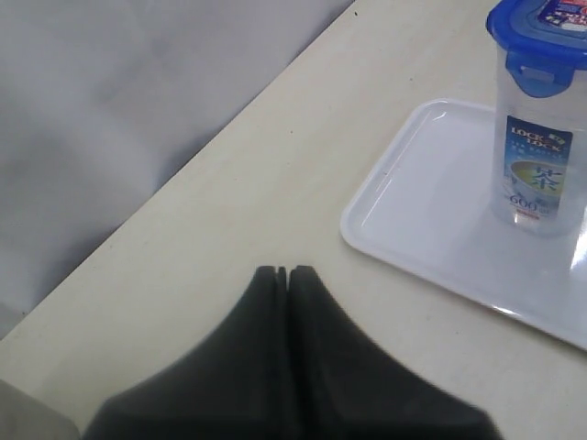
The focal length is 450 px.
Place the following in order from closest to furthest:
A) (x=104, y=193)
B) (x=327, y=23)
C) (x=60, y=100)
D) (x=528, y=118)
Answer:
(x=528, y=118)
(x=60, y=100)
(x=104, y=193)
(x=327, y=23)

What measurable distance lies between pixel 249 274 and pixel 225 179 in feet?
0.419

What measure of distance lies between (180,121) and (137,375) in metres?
0.264

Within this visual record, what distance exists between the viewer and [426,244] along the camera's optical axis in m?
0.371

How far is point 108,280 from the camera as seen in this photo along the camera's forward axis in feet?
1.472

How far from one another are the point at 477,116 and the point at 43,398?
0.464m

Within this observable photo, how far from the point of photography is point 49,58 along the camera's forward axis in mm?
380

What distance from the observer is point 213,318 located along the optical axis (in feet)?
1.274

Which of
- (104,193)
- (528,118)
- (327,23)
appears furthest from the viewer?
(327,23)

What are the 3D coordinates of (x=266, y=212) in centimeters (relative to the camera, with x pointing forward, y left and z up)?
(44.4, 2.5, -1.3)

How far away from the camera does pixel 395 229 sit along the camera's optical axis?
1.271ft

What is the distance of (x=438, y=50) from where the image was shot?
20.32 inches

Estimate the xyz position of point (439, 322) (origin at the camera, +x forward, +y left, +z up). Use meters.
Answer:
(0.332, -0.108, -0.090)

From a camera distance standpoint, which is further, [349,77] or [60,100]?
[349,77]

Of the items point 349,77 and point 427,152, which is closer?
point 427,152

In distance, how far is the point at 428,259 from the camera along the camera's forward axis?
362 mm

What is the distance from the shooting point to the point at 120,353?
39.4 cm

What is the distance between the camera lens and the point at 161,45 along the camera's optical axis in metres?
0.450

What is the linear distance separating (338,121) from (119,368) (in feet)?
1.048

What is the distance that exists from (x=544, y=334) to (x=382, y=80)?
313mm

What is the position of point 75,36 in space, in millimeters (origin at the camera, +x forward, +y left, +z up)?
(388, 184, 139)

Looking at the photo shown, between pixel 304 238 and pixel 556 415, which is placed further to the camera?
pixel 304 238

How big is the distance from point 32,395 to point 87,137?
23.3 cm
